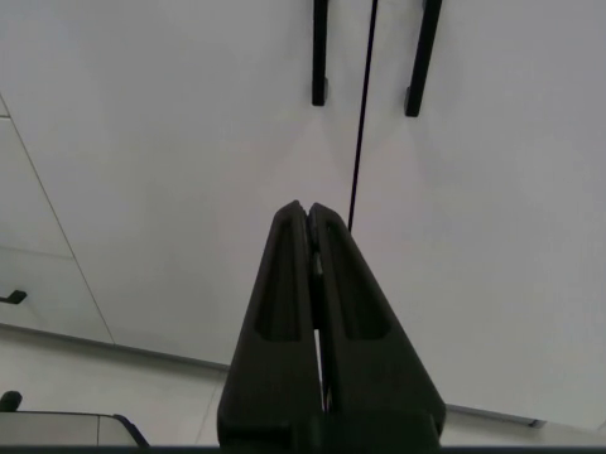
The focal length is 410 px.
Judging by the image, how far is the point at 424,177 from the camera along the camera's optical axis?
403mm

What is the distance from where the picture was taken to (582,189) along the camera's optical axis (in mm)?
386

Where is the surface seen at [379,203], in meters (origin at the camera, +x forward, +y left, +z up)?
(0.430, -0.079, 0.023)

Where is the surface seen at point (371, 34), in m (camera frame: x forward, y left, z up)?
(0.331, -0.055, 0.154)

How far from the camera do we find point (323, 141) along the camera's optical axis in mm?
397

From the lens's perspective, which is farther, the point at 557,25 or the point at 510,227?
the point at 510,227

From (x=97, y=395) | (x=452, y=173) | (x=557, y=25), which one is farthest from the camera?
(x=97, y=395)

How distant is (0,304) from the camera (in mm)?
697

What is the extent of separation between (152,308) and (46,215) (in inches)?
8.02

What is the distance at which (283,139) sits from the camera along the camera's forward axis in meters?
0.404

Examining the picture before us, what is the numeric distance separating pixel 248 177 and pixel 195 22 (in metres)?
0.158

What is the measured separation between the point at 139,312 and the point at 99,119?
0.329 meters

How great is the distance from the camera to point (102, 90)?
0.401 m

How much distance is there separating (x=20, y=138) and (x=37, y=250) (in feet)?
0.644

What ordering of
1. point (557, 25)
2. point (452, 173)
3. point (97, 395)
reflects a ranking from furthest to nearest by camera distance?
point (97, 395), point (452, 173), point (557, 25)

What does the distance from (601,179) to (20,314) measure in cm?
86.5

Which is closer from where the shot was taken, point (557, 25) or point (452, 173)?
point (557, 25)

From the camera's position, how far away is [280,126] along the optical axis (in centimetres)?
39.5

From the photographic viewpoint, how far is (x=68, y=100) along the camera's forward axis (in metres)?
0.414

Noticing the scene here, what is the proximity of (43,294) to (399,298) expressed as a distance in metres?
0.566

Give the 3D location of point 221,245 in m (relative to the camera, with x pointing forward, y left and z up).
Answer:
(0.510, 0.102, -0.024)

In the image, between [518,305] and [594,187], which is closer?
[594,187]

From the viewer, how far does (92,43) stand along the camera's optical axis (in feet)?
1.220
